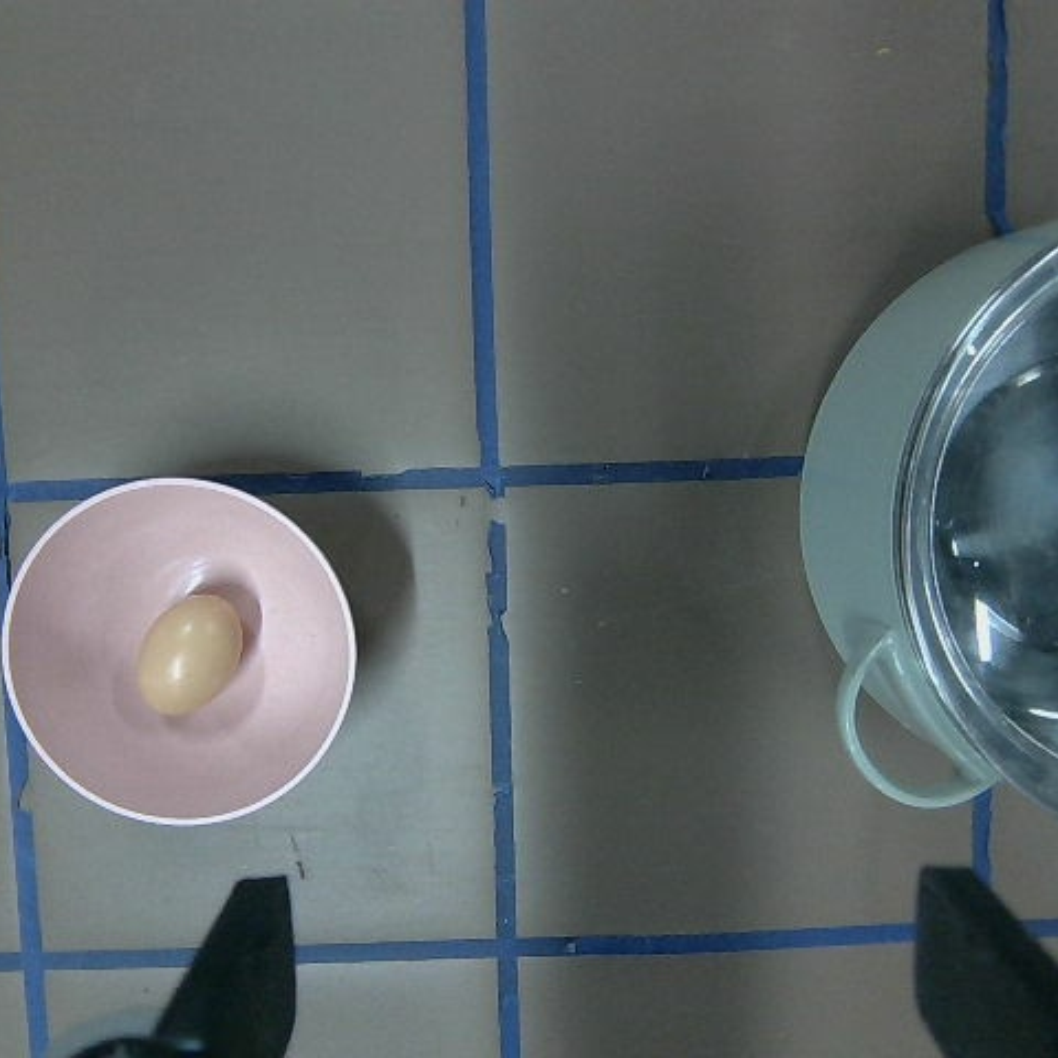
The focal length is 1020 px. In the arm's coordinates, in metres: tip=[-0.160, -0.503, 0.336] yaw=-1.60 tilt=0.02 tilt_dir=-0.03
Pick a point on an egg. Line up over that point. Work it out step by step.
Egg: at (188, 657)
Where the gripper would land: (543, 589)
Gap right in the image ≈ -0.163 m
Gap up in the image ≈ -0.026 m
Image right, in the arm's axes = (cos(yaw), sin(yaw)) = (cos(-1.60), sin(-1.60)) = (-0.029, -1.000)
Image up, in the arm's axes = (-sin(yaw), cos(yaw)) = (1.000, -0.029)
Move = gap right × image right + gap up × image up = -0.163 × (-0.029, -1.000) + (-0.026) × (1.000, -0.029) = (-0.021, 0.164) m
New position = tip + move = (-0.160, -0.503) + (-0.021, 0.164) = (-0.181, -0.339) m
Distance to move = √((-0.021)² + 0.164²) = 0.165 m
Lined up already (within 0.02 m)? 0.165 ≥ 0.02, so no
